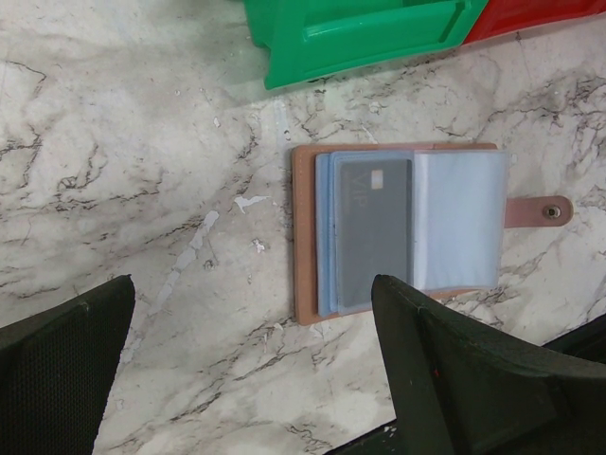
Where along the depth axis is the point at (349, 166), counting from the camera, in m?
Maybe 0.24 m.
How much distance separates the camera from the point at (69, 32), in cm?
17 cm or so.
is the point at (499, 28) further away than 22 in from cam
No
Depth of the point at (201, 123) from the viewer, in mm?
Estimated at 206 mm.
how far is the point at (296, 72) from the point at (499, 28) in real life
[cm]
Around 13 cm.
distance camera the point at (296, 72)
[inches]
About 7 in.
